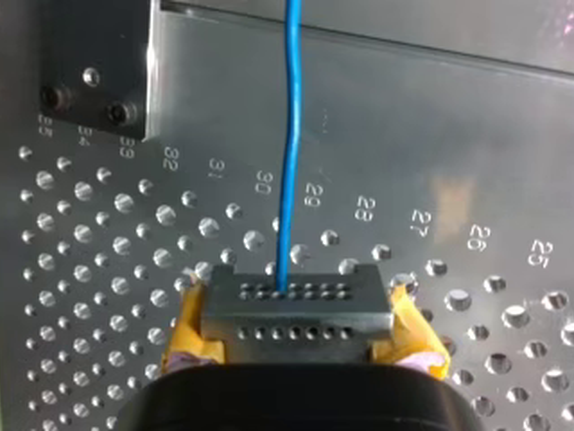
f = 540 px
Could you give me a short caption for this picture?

A gripper holds a grey connector block with a blue cable in front of a numbered metal panel full of holes.

Please tell me the depth of the surface at <334, 216> as seen from the camera.

20.1 cm.

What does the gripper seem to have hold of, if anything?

It is holding a grey metal block with rows of small holes between its yellow-orange fingertips.

Which of these two is further from the camera: the spot seen at <478, 115>, the surface at <51, 126>?

The surface at <51, 126>.

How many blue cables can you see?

Just one.

